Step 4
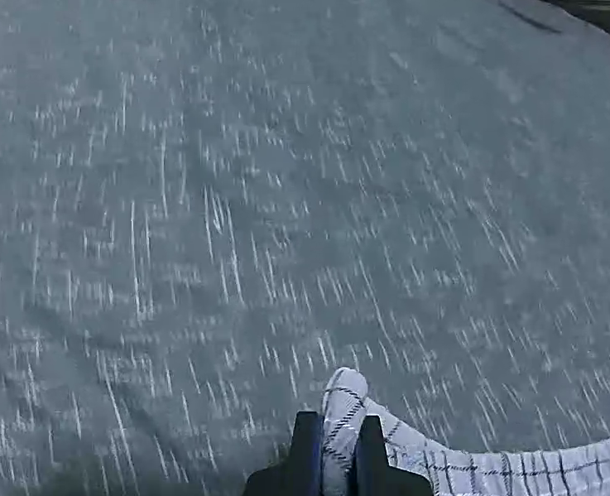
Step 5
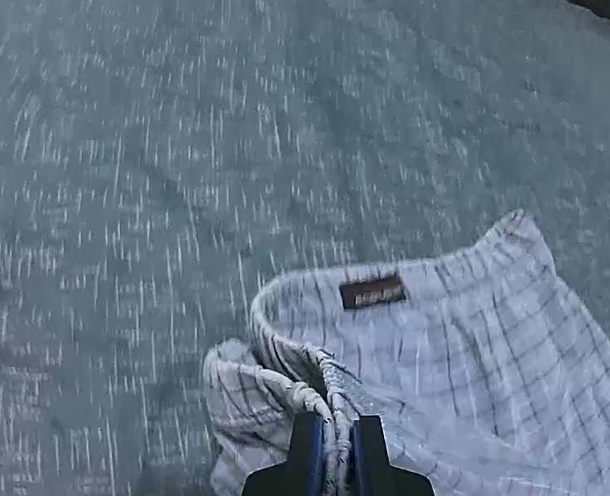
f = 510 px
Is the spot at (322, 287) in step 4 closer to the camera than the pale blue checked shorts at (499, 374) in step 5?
Yes

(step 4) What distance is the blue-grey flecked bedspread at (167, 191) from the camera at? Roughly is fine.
Approximately 19 centimetres

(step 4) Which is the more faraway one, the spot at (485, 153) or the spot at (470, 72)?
The spot at (470, 72)

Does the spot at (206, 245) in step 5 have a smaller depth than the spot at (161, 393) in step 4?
No

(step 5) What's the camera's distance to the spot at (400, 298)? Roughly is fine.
Approximately 22 centimetres

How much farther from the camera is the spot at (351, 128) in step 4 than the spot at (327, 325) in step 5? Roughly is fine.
6 centimetres

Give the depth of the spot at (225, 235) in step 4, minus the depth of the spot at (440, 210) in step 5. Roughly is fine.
-10 centimetres

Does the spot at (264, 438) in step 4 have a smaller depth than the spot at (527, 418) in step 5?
Yes

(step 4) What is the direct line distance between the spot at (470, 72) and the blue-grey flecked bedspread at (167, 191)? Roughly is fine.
Approximately 28 centimetres

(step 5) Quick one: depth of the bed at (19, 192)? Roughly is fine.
Approximately 21 centimetres

